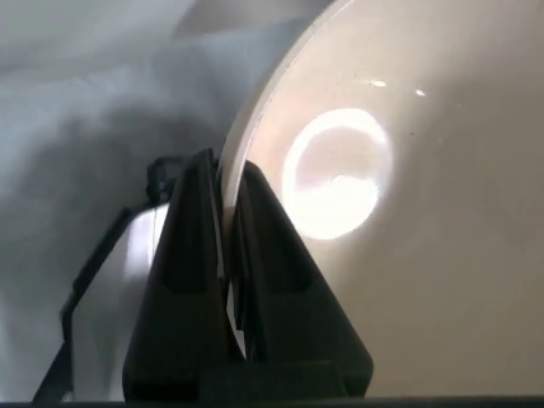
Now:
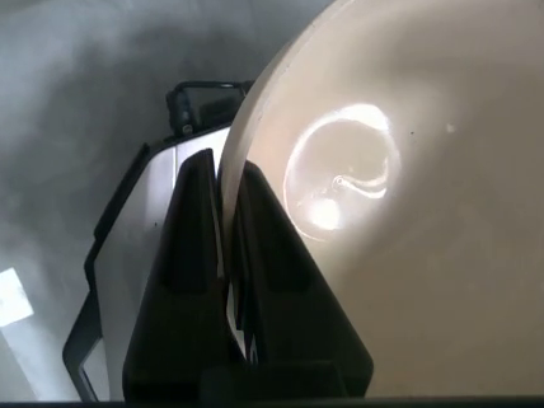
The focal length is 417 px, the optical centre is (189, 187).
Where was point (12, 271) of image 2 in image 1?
out of view
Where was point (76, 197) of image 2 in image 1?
[47, 258]
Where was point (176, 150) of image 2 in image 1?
[155, 213]
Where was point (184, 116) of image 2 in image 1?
[161, 185]
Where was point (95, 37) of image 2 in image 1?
[80, 114]
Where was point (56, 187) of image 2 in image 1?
[29, 247]
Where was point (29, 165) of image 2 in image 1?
[5, 225]
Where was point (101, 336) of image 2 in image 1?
[71, 389]
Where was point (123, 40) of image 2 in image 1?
[105, 118]
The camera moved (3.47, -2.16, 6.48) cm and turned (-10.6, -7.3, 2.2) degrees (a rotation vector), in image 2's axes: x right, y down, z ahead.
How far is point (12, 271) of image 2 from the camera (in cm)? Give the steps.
Same point in image 1: out of view, so can't triangulate
Depth by eye ≈ 67.6 cm
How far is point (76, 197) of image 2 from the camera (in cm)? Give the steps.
Same point in image 1: (47, 258)
Lens distortion: small
Corrected for the turn = (47, 258) rotated by (10.6, 7.3, -2.2) degrees = (107, 183)
Disparity in x = 107 − 76 = 31 px
Pixels from centre = 107 − 189 = -82 px
Depth = (focal length × move right − pixels from centre × move ahead) ÷ disparity = (417 × 3.47 − (-82) × 6.48) ÷ 31 = (1446.99 − (-531.36)) ÷ 31 = 1978.35 ÷ 31 = 63.8 cm
